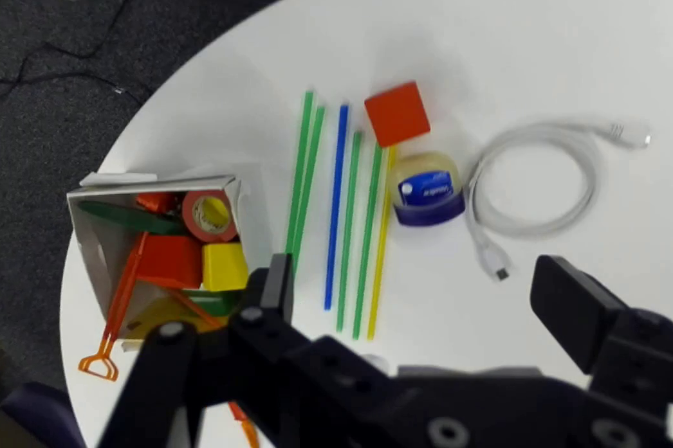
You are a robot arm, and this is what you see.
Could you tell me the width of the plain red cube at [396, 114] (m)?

Maybe 0.051 m.

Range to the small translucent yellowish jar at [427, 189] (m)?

0.433 m from the camera.

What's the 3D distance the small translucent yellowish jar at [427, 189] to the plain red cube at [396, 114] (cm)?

Approximately 8.0 cm.

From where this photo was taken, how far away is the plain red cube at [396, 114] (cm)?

The plain red cube at [396, 114] sits about 40.9 cm away.

